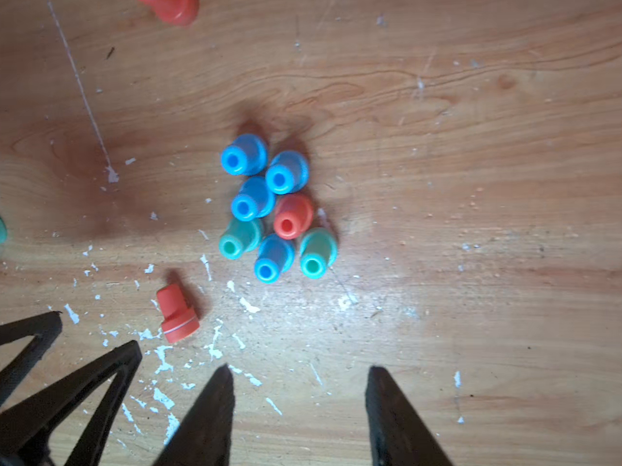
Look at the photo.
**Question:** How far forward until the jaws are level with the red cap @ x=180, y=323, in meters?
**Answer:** 0.13 meters.

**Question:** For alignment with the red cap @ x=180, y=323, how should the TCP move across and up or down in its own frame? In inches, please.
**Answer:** Left 4 inches, then down 4 inches.

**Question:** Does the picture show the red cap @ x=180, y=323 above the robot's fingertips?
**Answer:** Yes.

